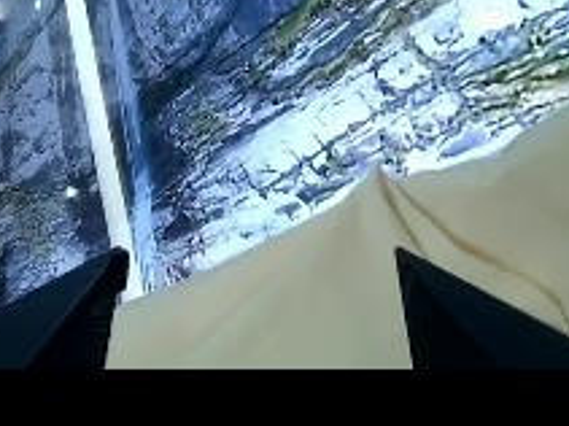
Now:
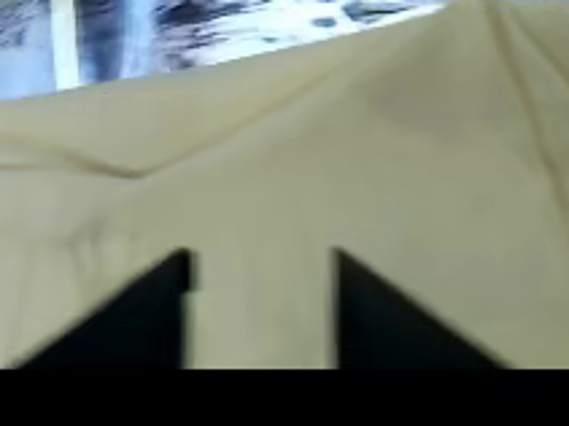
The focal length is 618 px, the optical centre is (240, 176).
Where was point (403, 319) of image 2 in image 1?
on the gripper
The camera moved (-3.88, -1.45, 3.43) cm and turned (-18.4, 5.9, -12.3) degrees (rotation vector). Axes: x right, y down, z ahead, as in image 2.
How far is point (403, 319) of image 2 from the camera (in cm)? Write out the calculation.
Match in image 1: it moves with the camera, so can't triangulate
Depth ≈ 14.3 cm
